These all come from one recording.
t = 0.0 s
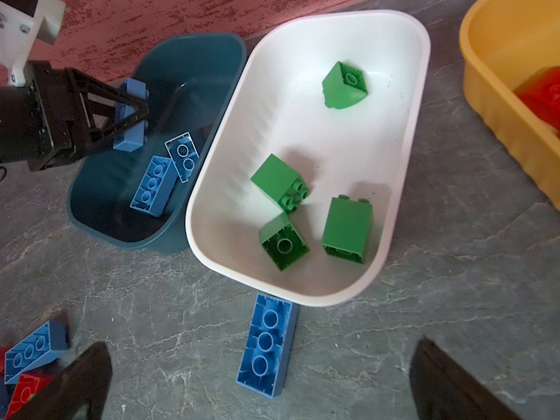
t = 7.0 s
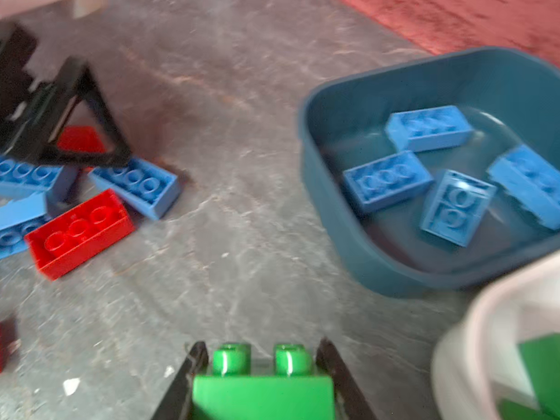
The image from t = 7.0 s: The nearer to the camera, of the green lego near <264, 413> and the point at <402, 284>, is the green lego near <264, 413>.
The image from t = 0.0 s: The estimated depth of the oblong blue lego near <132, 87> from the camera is 302mm.
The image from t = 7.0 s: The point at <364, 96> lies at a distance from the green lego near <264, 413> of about 254mm.
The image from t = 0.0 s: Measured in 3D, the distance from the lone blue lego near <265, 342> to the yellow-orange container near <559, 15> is 354mm.
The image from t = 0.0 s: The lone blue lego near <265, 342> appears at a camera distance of 253mm.
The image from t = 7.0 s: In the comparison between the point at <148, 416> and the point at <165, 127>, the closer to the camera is the point at <148, 416>.
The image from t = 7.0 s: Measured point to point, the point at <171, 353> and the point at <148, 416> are 33mm apart.
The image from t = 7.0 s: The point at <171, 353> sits 203mm from the camera.
